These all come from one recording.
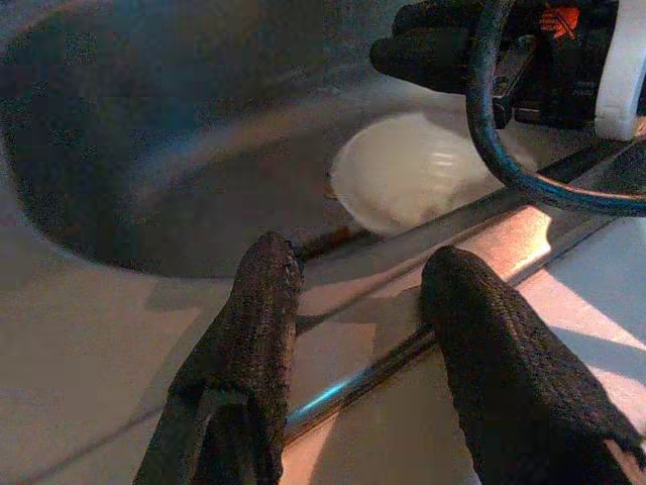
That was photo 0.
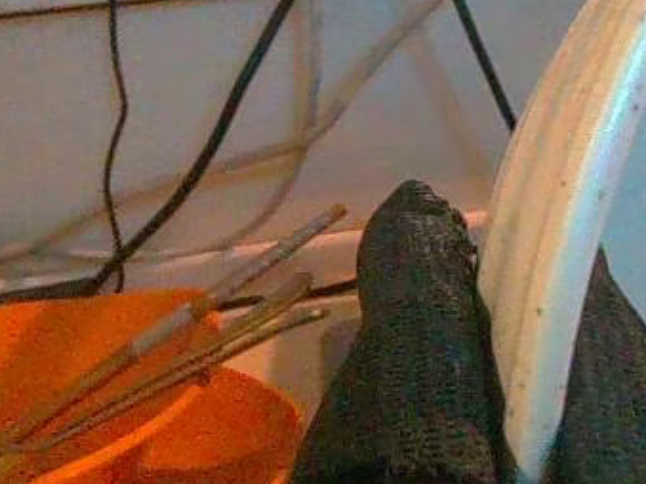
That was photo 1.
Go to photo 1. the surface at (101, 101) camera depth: 46.7 centimeters
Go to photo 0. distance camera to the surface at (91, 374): 9.4 centimeters
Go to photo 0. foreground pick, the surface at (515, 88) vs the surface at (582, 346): The surface at (582, 346)
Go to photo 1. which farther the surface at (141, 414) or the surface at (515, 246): The surface at (141, 414)
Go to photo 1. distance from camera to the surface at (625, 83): 5.7 centimeters
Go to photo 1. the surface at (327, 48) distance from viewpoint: 45.4 centimeters
